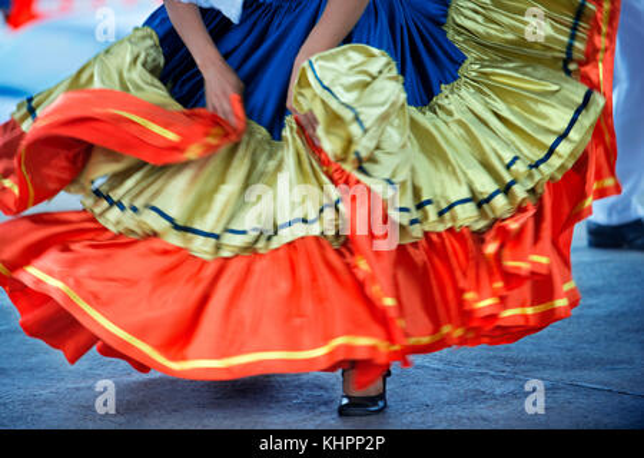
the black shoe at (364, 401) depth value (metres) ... 2.87
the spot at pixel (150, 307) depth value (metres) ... 2.70
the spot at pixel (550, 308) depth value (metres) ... 2.90
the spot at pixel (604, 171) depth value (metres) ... 3.08
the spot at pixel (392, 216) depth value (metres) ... 2.72
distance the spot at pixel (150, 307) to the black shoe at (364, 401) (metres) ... 0.57
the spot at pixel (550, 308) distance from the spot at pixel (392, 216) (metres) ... 0.48
